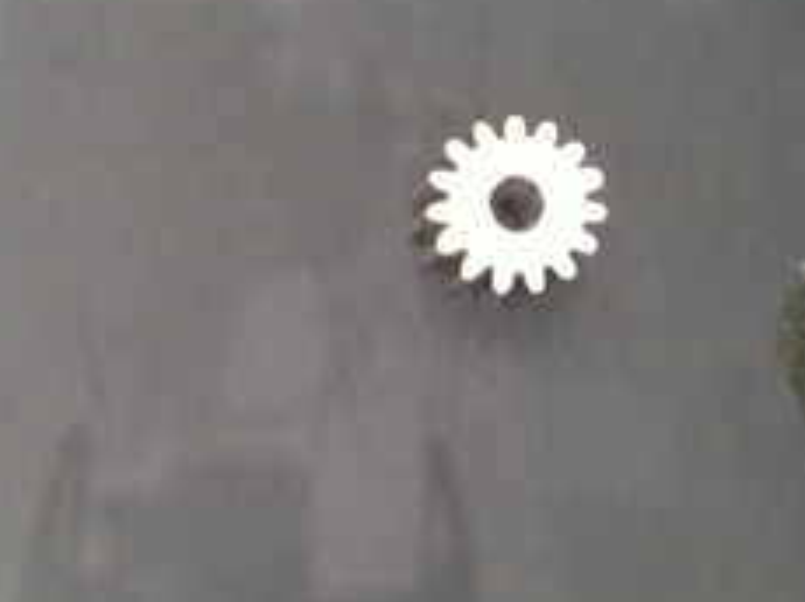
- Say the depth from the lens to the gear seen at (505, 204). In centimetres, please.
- about 33.9 cm
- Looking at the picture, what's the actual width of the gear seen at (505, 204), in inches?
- about 2.0 in
